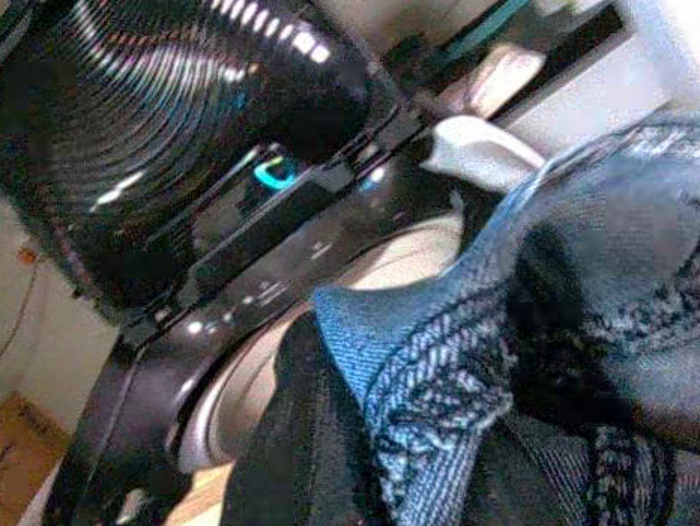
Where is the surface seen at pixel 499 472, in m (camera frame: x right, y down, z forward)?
(0.015, 0.021, 0.062)

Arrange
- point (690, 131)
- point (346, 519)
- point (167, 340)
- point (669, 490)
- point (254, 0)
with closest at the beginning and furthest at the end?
1. point (346, 519)
2. point (690, 131)
3. point (669, 490)
4. point (254, 0)
5. point (167, 340)

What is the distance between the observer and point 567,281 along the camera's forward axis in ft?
0.344

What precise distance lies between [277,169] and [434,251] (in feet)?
0.717

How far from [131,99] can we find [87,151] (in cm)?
8.2

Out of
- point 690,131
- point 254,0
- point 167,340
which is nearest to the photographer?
point 690,131

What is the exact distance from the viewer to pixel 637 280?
0.100 m

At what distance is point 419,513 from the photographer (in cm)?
5.8

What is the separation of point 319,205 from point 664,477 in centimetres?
65.6

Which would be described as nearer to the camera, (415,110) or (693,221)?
(693,221)

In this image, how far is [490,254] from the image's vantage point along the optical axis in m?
0.072

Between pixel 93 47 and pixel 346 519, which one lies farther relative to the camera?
pixel 93 47

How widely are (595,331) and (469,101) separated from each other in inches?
40.43

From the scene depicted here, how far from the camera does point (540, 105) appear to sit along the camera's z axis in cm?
93.0

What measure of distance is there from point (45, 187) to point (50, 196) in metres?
0.012

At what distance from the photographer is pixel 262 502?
5.9cm

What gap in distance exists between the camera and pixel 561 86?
0.916 metres

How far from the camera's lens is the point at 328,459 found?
0.060 meters

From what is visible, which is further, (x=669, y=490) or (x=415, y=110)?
(x=415, y=110)

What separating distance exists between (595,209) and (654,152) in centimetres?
1.3

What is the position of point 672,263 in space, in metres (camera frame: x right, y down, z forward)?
(0.049, 0.000, 0.096)

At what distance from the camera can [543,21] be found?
1.044 m

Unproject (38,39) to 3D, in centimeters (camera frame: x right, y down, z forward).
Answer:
(-34.8, -24.9, 67.2)
